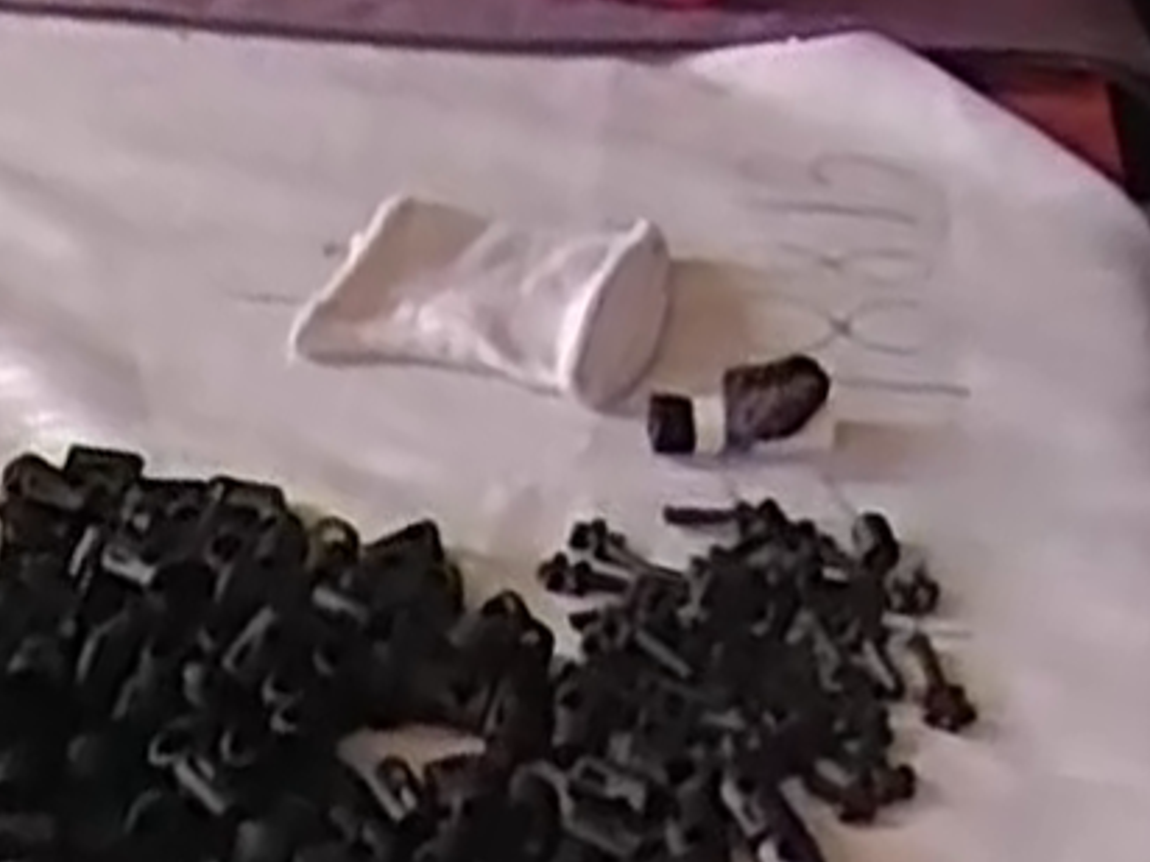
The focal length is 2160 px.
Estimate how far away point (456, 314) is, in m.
0.579
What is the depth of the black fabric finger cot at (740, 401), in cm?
54.4
